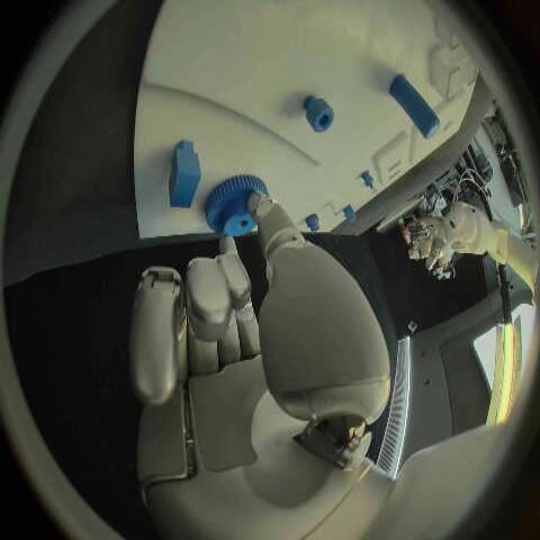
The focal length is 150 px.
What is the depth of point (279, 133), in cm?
7.7
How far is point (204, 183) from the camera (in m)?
0.104
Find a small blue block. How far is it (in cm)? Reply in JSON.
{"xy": [185, 173], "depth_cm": 6.2}
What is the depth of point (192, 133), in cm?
6.7
